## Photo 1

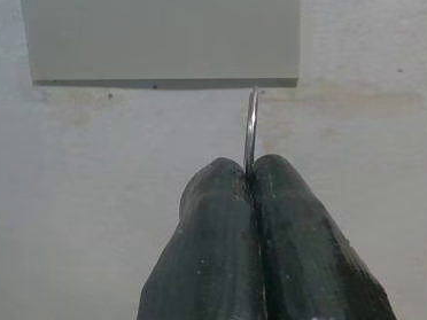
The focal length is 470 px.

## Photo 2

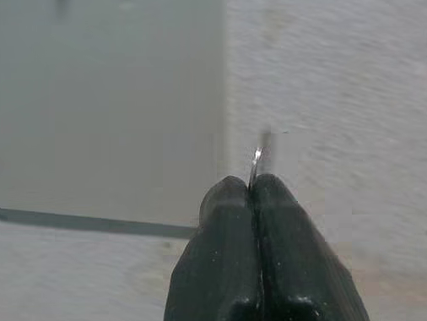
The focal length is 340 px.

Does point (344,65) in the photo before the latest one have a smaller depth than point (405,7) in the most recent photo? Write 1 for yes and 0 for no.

0

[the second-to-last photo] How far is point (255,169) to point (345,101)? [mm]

404

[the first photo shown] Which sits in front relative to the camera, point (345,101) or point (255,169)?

point (255,169)

